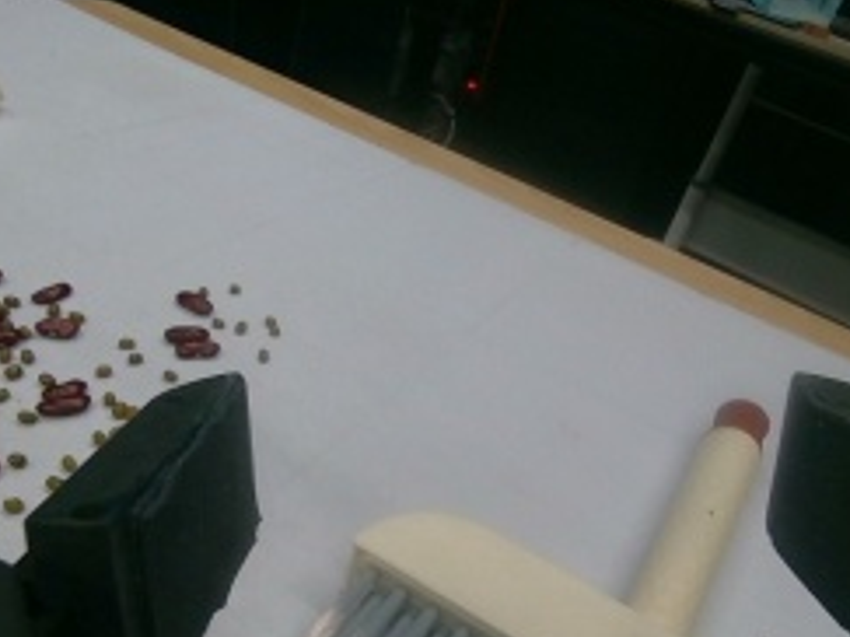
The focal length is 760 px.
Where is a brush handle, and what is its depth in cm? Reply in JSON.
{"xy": [669, 589], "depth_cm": 23.7}
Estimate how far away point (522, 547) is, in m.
0.225
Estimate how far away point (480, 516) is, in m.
0.253
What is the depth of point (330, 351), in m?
0.306
